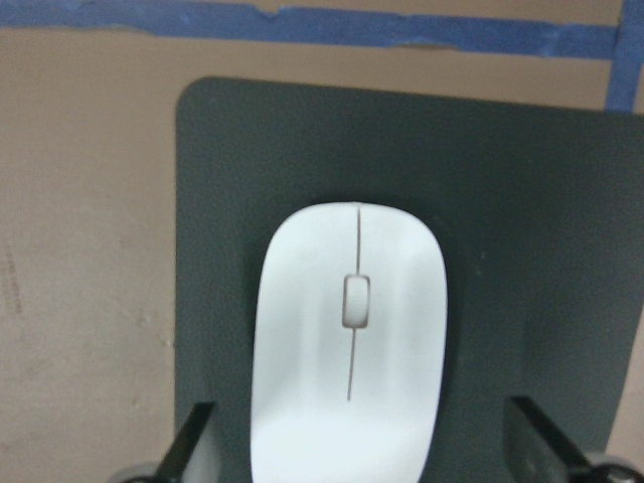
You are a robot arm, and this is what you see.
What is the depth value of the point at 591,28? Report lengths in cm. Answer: That's 14.5 centimeters.
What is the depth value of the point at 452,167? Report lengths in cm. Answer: It's roughly 15.2 centimeters from the lens.
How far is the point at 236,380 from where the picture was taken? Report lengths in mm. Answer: Close to 165 millimeters.
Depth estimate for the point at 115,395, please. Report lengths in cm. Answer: 16.5 centimeters or so.
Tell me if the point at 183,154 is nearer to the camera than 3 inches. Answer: no
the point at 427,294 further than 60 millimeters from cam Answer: yes
